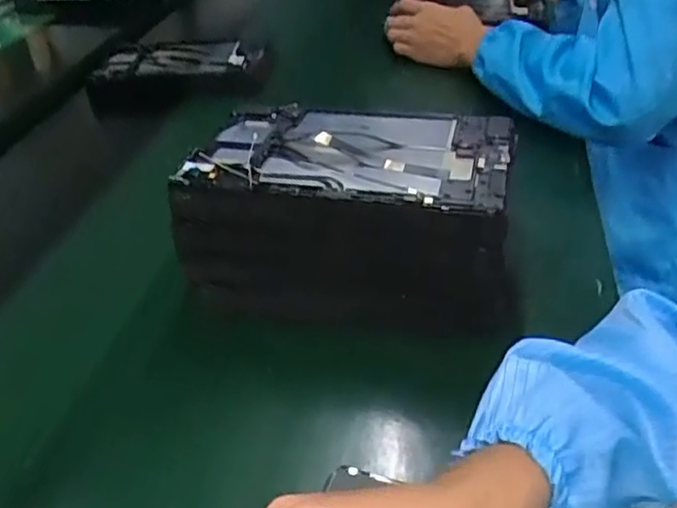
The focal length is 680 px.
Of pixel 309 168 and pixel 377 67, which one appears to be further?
pixel 377 67

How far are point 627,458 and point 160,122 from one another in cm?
83.1

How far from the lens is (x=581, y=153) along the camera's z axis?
2.476ft

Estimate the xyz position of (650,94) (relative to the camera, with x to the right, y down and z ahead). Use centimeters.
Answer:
(31.4, -16.0, 68.0)

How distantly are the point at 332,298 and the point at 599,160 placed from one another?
399mm

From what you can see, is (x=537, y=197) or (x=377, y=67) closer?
(x=537, y=197)

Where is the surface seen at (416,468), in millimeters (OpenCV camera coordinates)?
(49, 135, 425)

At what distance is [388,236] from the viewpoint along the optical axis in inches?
18.66

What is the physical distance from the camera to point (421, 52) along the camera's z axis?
96.4cm

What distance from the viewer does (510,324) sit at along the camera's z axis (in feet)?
1.71

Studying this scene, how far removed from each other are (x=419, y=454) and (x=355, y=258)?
0.481 ft

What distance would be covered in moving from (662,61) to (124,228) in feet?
2.07

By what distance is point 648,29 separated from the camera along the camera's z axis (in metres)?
0.63

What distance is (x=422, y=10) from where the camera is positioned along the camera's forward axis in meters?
0.89

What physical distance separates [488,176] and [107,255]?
0.56 meters

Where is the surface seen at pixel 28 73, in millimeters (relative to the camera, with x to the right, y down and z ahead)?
(-829, -482, 1813)

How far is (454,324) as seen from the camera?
0.52 metres

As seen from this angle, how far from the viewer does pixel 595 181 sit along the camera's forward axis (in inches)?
30.85

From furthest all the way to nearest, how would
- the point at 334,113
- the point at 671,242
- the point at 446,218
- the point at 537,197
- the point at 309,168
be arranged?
the point at 671,242, the point at 537,197, the point at 334,113, the point at 309,168, the point at 446,218

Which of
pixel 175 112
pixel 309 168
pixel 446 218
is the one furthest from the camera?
pixel 175 112

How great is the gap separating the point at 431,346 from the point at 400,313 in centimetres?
4.1

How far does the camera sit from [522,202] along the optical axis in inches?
28.13
